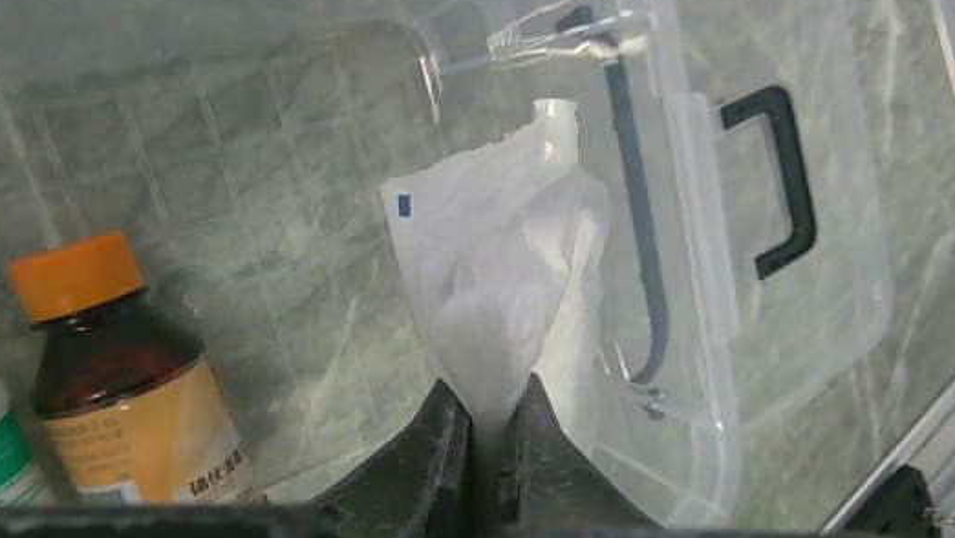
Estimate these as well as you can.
To set a sponge in the opposite half of the image from the black handle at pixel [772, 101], should the robot put it in the right or left half?
Left
Which way would a fan aimed from the black handle at the orange cap at pixel [85, 275] push the air, right or left as seen by the camera?
Left
